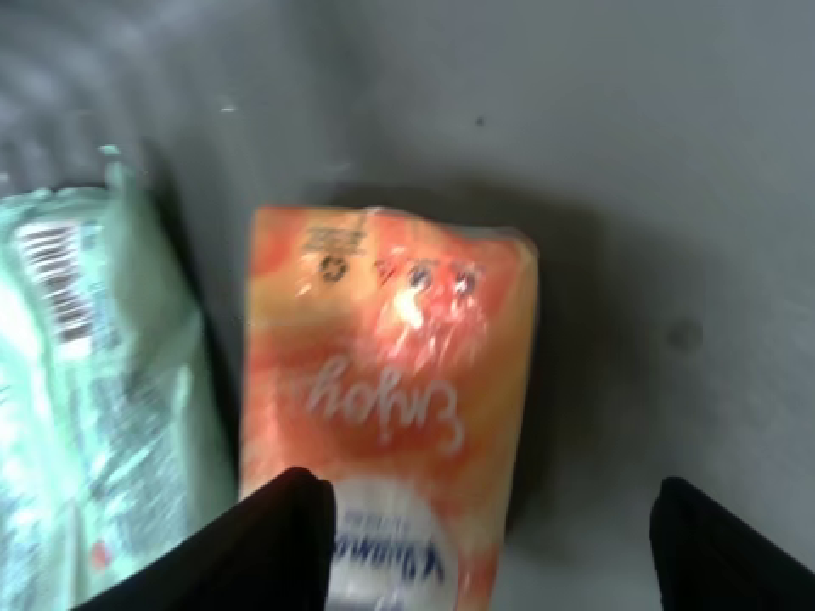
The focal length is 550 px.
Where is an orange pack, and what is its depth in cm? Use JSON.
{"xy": [393, 297], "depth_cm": 9.8}
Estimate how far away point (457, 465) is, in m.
0.10
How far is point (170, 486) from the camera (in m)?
0.11
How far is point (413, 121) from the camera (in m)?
0.12
